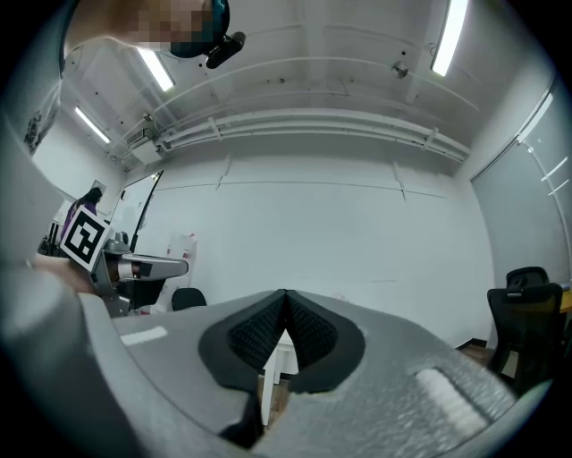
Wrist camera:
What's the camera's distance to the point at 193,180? 1836 millimetres
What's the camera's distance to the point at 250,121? 1390 millimetres
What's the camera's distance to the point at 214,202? 1615 millimetres
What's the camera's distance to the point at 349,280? 1132 millimetres
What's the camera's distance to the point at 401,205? 1282 millimetres
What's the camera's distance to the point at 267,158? 1766 millimetres
